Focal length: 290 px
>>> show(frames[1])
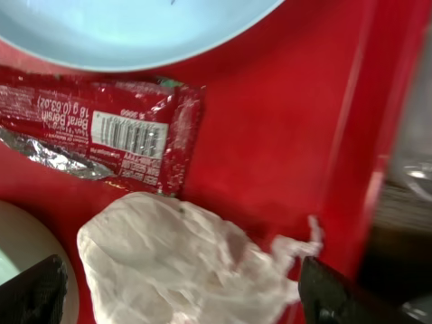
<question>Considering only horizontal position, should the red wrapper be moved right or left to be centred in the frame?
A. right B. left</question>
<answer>A. right</answer>
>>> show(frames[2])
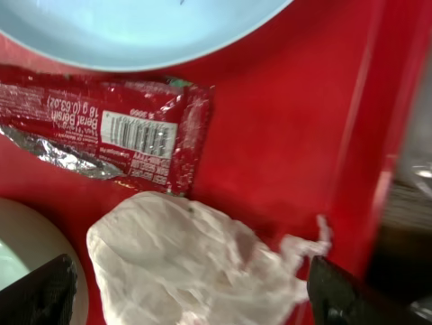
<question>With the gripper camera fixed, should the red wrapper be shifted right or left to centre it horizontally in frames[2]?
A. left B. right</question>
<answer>B. right</answer>
